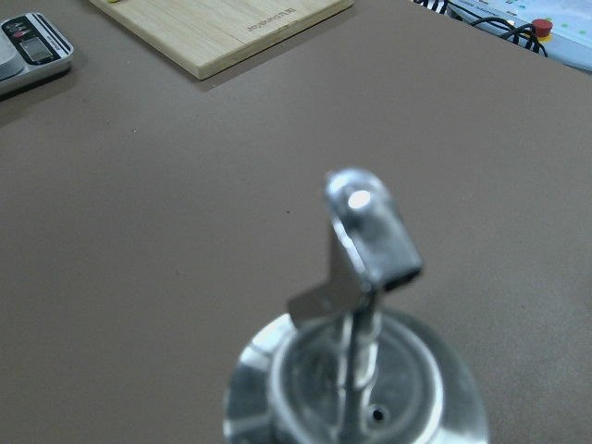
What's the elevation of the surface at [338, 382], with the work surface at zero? approx. 7.1 cm
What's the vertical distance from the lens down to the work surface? approx. 25.7 cm
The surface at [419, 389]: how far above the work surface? approx. 5.8 cm
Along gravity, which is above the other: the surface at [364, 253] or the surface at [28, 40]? the surface at [364, 253]
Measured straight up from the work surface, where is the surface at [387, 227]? approx. 14.8 cm
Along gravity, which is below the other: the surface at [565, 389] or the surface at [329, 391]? the surface at [565, 389]
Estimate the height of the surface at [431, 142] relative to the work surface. approx. 0.0 cm
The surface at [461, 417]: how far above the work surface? approx. 2.4 cm
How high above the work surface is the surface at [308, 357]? approx. 7.4 cm
